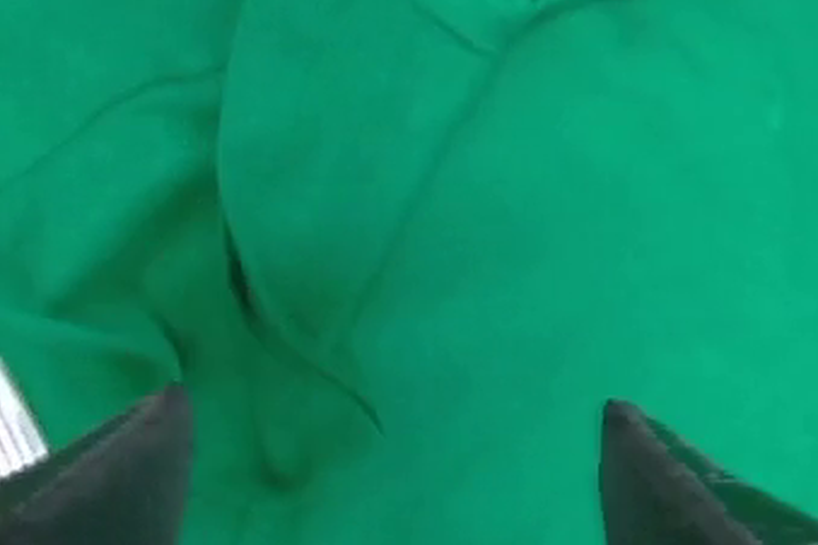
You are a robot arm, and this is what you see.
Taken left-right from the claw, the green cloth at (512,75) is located 30 mm right.
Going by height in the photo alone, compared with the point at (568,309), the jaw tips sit lower.
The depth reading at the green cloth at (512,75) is 299 mm.
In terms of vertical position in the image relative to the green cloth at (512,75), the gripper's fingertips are further down.
